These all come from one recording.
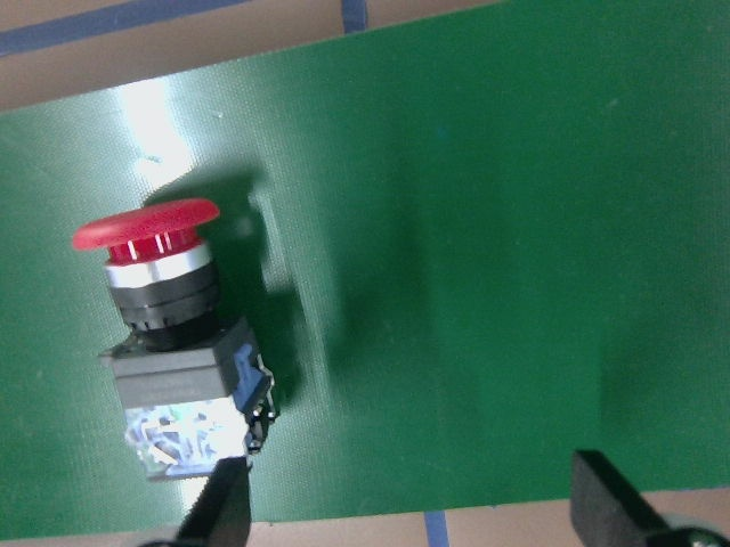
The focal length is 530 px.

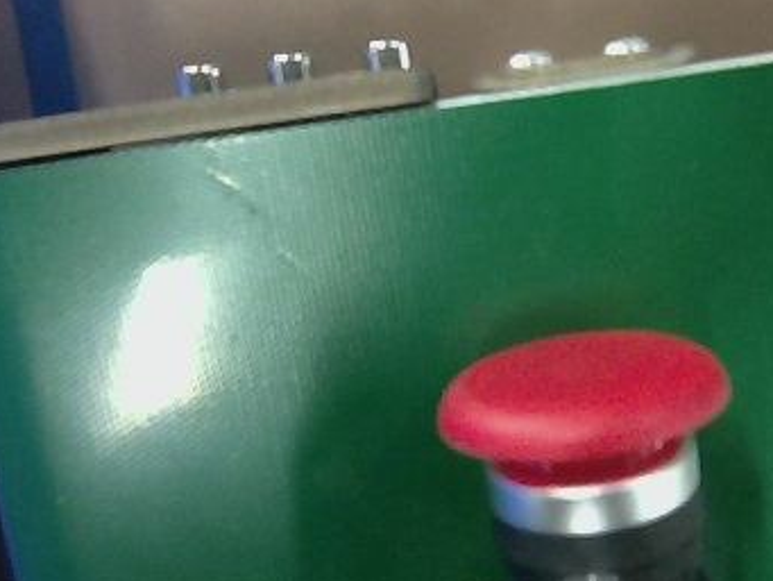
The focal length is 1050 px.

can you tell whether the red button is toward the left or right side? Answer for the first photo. left
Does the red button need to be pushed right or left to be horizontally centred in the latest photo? left
